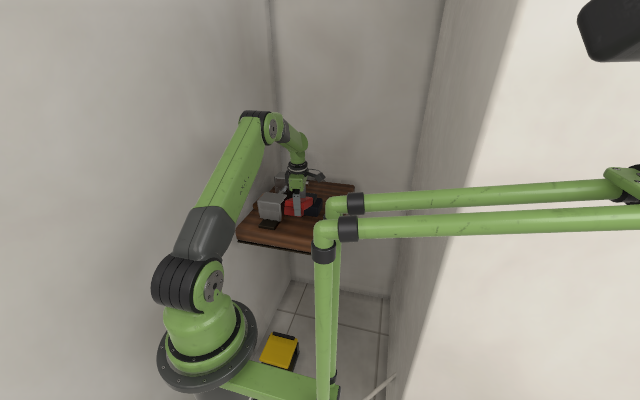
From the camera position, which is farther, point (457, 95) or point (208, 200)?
point (457, 95)

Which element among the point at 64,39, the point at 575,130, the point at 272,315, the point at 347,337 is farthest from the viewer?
the point at 272,315

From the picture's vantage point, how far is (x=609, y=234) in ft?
1.354

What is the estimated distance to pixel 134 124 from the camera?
58.2cm

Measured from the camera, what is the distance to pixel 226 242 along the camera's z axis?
45.3 centimetres

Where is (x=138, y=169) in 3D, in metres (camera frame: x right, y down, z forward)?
(-0.412, -0.069, 0.605)

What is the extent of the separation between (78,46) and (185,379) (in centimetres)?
58.8

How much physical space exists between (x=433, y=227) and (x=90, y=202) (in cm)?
61.3

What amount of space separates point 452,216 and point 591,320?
1.748ft

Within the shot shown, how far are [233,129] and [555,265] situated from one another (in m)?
0.939

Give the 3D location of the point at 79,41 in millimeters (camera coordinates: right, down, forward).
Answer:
(-418, -276, 464)

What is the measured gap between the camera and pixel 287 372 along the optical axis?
17.68 inches

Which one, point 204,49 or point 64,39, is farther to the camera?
point 204,49

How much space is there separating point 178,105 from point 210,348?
586mm

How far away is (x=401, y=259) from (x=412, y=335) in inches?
23.23

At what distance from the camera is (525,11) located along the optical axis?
1.040 ft

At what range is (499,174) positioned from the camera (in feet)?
1.352

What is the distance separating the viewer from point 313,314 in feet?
5.271

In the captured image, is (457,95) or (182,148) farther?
(182,148)

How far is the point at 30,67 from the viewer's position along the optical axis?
0.407 meters

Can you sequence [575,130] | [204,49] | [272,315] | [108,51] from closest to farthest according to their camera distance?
[575,130]
[108,51]
[204,49]
[272,315]

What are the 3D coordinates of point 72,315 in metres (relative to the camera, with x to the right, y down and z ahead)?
(-0.471, 0.220, 0.508)

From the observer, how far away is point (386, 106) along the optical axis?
3.785 ft
